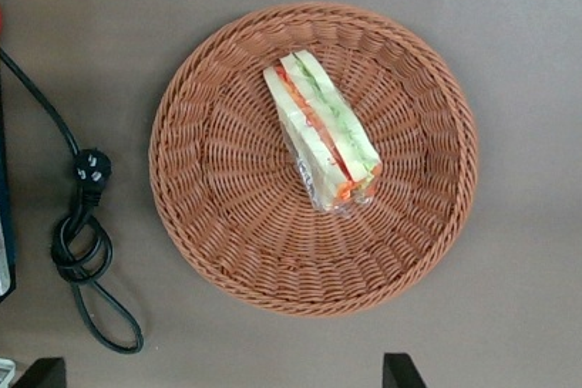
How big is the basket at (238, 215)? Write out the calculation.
Real size ≈ 29.3 cm
Opposite edges: (150, 159), (475, 159)
Size in the image = 475 − 150 = 325 px
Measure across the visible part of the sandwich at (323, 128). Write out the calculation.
Real size ≈ 6.2 cm
Opposite edges: (289, 143), (355, 116)
Size in the image = √((355 − 289)² + (143 − 116)²) = 71 px
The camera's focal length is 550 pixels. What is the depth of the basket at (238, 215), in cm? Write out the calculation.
Distance from the camera = focal length × real size ÷ size in the image = 550 × 29.3 ÷ 325 = 49.6 cm
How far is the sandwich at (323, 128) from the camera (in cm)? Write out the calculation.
Distance from the camera = focal length × real size ÷ size in the image = 550 × 6.2 ÷ 71 = 48.0 cm
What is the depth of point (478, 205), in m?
0.559
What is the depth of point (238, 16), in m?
0.521
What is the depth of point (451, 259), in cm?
57.1
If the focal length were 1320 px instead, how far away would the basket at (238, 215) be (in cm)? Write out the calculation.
Distance from the camera = focal length × real size ÷ size in the image = 1320 × 29.3 ÷ 325 = 119.0 cm
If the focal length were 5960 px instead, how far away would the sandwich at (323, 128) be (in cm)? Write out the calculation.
Distance from the camera = focal length × real size ÷ size in the image = 5960 × 6.2 ÷ 71 = 520.5 cm
